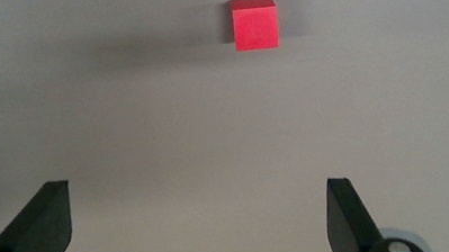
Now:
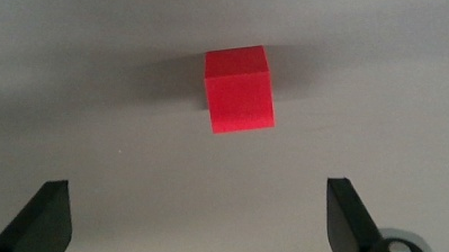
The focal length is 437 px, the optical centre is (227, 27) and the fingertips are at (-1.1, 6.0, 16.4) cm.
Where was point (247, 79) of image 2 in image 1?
[260, 11]
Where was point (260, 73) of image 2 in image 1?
[270, 7]
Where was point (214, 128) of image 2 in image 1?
[237, 47]
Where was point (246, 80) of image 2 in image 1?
[260, 12]
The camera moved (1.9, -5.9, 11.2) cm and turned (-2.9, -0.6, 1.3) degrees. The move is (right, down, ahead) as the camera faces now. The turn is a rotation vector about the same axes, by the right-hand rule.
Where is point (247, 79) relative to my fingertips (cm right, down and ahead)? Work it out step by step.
Same point in image 1: (260, 11)
Lens distortion: small
Without the rotation = (260, 11) rotated by (2.9, 0.6, -1.3) degrees = (264, -12)
Disparity in y = -12 − 79 = -91 px
Pixels from centre = -12 − 27 = -39 px
Depth = (focal length × move down − pixels from centre × move ahead) ÷ disparity = (437 × (-5.9) − (-39) × 11.2) ÷ (-91) = (-2578.3 − (-436.8)) ÷ (-91) = -2141.5 ÷ (-91) = 23.5 cm
Right of the camera = (x − centre x) × depth ÷ focal length = (247 − 227) × 23.5 ÷ 437 = 1.1 cm
Down from the camera = (y − centre y) × depth ÷ focal length = (79 − 27) × 23.5 ÷ 437 = 2.8 cm
Offset = (right, down, depth) − fingertips = (1.1, 2.8, 23.5) − (-1.1, 6.0, 16.4) = (2.2, -3.2, 7.1) cm
Between the fingers? no
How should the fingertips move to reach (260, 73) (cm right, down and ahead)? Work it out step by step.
Same point in image 1: (270, 7)
Lens distortion: small
Without the rotation = (270, 7) rotated by (2.9, 0.6, -1.3) degrees = (274, -16)
Disparity in y = -16 − 73 = -89 px
Pixels from centre = -16 − 27 = -43 px
Depth = (focal length × move down − pixels from centre × move ahead) ÷ disparity = (437 × (-5.9) − (-43) × 11.2) ÷ (-89) = (-2578.3 − (-481.6)) ÷ (-89) = -2096.7 ÷ (-89) = 23.6 cm
Right of the camera = (x − centre x) × depth ÷ focal length = (260 − 227) × 23.6 ÷ 437 = 1.8 cm
Down from the camera = (y − centre y) × depth ÷ focal length = (73 − 27) × 23.6 ÷ 437 = 2.5 cm
Offset = (right, down, depth) − fingertips = (1.8, 2.5, 23.6) − (-1.1, 6.0, 16.4) = (2.9, -3.5, 7.2) cm
Between the fingers? no
